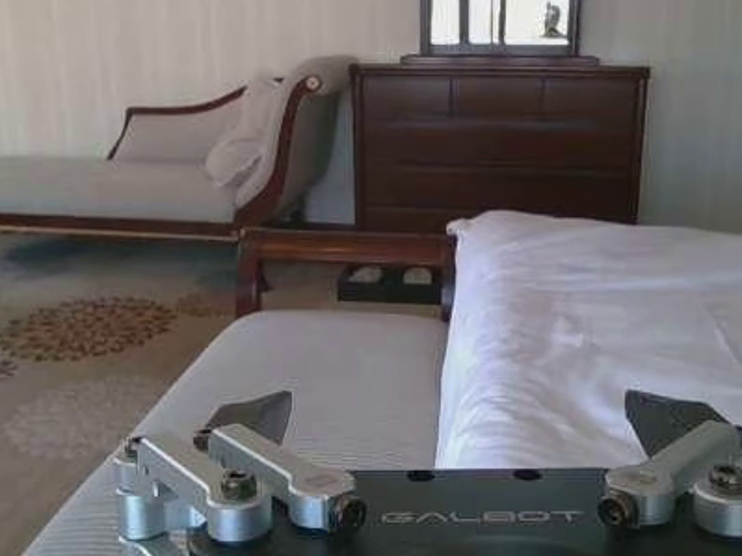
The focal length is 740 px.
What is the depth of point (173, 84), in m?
3.538
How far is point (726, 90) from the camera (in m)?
3.279
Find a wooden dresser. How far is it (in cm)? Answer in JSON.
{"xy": [460, 136], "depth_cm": 297.8}
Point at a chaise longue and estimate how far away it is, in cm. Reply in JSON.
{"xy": [153, 190], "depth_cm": 292.9}
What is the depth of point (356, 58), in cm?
308.1
